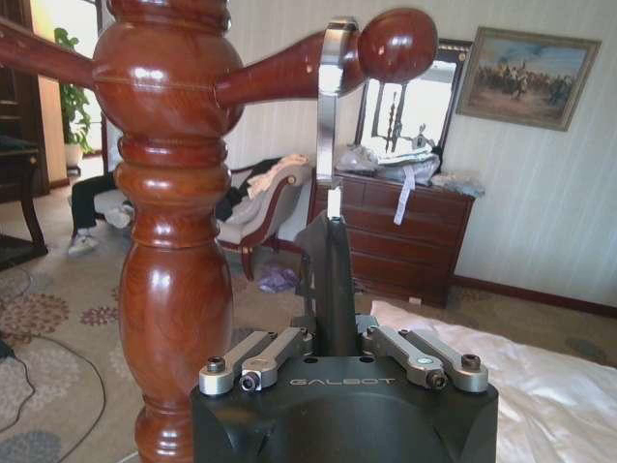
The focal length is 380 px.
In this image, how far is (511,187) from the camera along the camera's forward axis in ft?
9.946

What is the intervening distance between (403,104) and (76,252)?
108.43 inches

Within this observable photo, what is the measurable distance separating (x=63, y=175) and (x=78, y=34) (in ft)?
5.051

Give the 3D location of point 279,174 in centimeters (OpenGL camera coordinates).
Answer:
(-20.4, 39.3, -265.1)

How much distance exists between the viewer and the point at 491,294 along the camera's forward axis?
3246 mm

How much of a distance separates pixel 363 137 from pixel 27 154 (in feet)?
7.707

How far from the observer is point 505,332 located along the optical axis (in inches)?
106.08

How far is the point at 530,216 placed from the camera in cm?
306.5

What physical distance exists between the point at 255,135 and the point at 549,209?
250.8cm

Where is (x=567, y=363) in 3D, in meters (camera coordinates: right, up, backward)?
(0.902, -0.460, -1.307)

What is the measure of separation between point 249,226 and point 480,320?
1.861 meters

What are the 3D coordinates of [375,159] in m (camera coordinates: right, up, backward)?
(0.498, 0.535, -2.825)

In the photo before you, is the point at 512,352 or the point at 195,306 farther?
the point at 512,352

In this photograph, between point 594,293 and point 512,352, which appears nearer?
point 512,352

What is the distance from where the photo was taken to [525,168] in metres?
2.969

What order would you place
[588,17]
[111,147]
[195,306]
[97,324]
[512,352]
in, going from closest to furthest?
[195,306] → [512,352] → [97,324] → [588,17] → [111,147]

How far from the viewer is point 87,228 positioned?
303.2cm

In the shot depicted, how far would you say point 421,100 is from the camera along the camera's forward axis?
2954 millimetres

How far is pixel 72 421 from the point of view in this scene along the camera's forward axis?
154.4 cm

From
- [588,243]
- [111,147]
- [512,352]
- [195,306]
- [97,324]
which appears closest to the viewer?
[195,306]

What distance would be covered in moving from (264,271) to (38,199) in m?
2.741

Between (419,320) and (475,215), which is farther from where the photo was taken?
(475,215)

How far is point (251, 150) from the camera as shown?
3.406m
